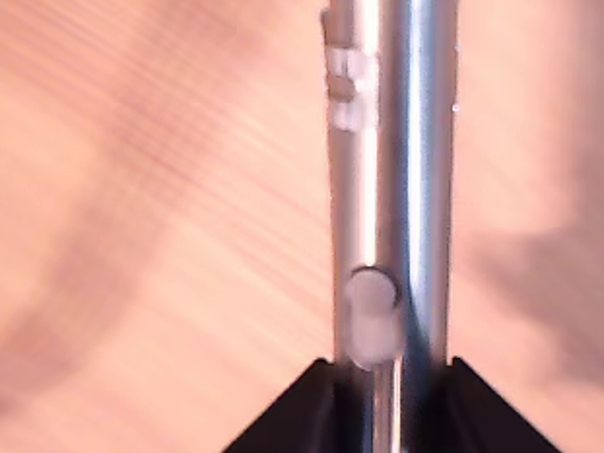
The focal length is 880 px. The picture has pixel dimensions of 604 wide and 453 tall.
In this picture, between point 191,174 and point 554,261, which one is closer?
point 554,261

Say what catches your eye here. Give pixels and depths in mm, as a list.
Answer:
- pointer (395, 119): 100 mm

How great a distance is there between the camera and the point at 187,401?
0.717 feet

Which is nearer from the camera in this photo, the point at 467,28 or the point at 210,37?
the point at 467,28

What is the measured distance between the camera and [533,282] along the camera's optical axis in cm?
17.5

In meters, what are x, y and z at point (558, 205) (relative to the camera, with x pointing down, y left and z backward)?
(-0.004, -0.050, -0.168)

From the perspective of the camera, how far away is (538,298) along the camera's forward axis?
0.175 meters

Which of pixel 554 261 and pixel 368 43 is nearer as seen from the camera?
pixel 368 43

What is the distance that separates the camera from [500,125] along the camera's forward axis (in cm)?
16.9

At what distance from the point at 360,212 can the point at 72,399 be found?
15.0 centimetres

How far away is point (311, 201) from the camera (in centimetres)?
19.0

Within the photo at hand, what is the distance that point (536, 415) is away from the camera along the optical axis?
0.597ft

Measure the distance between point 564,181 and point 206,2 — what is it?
0.083m

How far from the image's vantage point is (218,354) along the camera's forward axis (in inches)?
8.31

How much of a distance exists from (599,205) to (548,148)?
0.047 ft

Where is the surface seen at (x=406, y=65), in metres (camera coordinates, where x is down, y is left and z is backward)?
(-0.018, -0.012, -0.098)

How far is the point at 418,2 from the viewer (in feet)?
0.315

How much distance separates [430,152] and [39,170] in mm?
139
